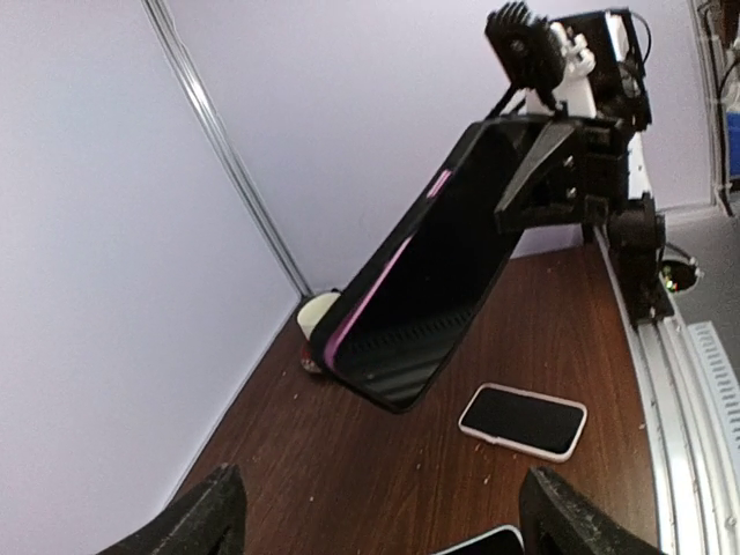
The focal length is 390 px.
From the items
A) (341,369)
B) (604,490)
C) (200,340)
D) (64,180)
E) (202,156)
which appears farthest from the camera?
(202,156)

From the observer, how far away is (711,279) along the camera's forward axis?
45.3 centimetres

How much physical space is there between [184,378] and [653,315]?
797 mm

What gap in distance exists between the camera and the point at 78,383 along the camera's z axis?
0.480 metres

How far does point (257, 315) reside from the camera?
2.868 ft

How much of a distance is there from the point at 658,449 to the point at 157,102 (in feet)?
3.449

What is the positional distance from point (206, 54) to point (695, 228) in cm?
108.4

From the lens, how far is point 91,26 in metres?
0.529

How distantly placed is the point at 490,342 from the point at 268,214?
63.9 centimetres

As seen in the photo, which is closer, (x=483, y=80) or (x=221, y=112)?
(x=483, y=80)

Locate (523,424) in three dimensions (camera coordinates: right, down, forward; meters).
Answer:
(0.169, 0.161, 0.422)

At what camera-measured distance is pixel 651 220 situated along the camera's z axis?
42.4 cm

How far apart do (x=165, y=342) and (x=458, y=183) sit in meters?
0.663

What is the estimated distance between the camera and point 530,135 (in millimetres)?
221

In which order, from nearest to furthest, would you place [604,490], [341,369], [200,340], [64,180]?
[341,369] → [604,490] → [64,180] → [200,340]

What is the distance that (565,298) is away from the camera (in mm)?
581

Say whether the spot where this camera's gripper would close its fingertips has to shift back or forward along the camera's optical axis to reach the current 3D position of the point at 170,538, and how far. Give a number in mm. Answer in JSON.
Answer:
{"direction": "back", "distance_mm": 37}

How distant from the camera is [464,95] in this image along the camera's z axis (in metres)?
0.645

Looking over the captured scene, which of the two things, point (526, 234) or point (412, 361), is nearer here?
point (412, 361)

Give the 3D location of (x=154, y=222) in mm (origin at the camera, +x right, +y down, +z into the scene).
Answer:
(-444, -131, 668)

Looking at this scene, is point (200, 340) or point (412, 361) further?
point (200, 340)

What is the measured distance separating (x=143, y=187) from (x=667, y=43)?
3.327ft

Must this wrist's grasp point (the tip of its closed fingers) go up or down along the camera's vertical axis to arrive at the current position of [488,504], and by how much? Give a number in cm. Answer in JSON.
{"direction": "down", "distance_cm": 17.9}

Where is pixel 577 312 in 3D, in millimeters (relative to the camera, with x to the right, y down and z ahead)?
(301, 36, 544)

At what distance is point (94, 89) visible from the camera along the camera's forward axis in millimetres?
553

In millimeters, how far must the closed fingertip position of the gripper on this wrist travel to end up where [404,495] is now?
379

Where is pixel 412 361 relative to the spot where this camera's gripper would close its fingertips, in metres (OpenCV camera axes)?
(0.014, -0.019, 0.088)
